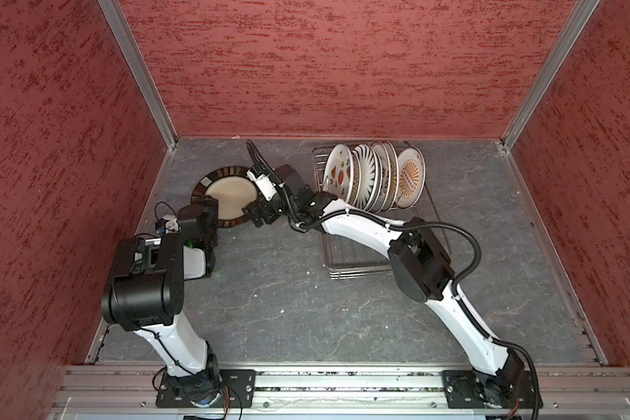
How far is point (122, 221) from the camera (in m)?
0.99
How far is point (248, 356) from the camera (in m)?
0.80
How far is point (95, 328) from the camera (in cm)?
87.7
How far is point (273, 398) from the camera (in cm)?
74.3
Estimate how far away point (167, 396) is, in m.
0.74
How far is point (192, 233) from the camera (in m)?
0.77
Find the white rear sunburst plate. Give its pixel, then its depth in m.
(412, 171), 1.011 m
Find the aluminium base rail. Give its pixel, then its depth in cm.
(275, 391), 76.5 cm
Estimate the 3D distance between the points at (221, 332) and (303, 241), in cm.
30.6
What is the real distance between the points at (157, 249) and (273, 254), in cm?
45.5
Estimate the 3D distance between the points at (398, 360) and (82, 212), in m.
0.80
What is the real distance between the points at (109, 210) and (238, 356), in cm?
49.7
